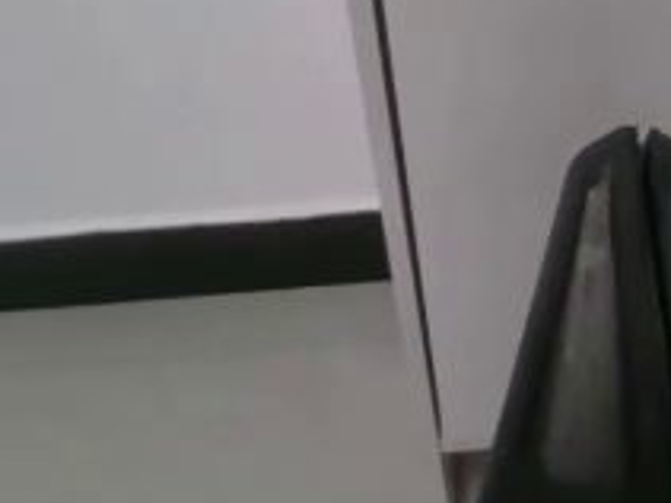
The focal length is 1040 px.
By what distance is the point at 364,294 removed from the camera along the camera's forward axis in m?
0.853

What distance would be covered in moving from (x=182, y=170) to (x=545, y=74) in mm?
448

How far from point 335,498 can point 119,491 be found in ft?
0.490

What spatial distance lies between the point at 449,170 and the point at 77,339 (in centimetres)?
51.2

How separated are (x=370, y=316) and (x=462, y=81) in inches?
18.04

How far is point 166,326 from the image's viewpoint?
2.832ft

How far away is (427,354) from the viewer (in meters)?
0.511

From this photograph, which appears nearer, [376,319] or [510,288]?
[510,288]

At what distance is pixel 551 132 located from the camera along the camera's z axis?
0.411m

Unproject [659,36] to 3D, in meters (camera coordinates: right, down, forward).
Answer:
(0.121, -0.081, 0.379)

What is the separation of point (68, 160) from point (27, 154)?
1.07 inches

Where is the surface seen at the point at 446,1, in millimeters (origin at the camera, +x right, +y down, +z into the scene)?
(39, -89, 370)

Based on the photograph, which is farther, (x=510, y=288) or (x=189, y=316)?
(x=189, y=316)

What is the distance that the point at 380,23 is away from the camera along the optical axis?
1.237 feet

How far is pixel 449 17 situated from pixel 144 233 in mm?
497

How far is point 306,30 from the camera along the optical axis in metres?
0.710

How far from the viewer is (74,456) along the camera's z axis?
31.33 inches

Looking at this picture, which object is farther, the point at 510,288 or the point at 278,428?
the point at 278,428

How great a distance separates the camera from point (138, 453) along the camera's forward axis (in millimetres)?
788

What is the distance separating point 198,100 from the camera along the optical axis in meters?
0.754

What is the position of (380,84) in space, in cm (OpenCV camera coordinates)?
(1.7, -6.2, 38.8)
